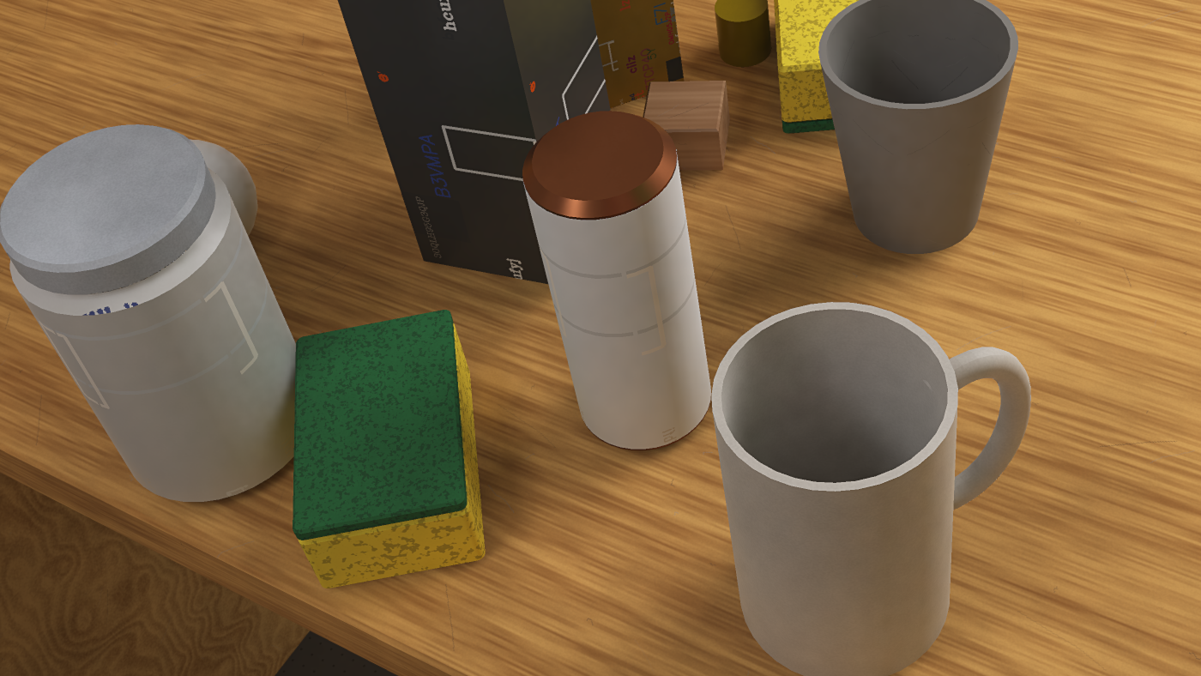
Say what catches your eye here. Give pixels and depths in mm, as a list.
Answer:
- jar (156,308): 533 mm
- sponge (385,450): 570 mm

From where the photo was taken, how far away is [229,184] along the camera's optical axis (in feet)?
2.229

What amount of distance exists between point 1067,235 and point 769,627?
0.235 m

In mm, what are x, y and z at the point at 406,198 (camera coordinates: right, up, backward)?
(-84, 60, -661)

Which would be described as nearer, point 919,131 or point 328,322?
point 919,131

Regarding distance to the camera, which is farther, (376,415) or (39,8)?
(39,8)

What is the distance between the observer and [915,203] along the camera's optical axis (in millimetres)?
623

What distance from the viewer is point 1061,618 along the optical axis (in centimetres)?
52.7

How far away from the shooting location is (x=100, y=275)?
519mm

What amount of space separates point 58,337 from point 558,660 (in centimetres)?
21.1

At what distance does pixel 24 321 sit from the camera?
70.4 cm

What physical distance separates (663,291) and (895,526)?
0.126 m

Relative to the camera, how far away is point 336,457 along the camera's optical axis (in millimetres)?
571

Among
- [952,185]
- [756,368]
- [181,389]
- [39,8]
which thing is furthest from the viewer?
[39,8]

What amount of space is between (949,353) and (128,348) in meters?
0.313

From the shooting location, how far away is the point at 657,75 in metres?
0.738

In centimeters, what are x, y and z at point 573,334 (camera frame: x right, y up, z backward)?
(-1.0, 0.1, -55.8)

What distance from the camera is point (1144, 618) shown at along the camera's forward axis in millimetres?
523
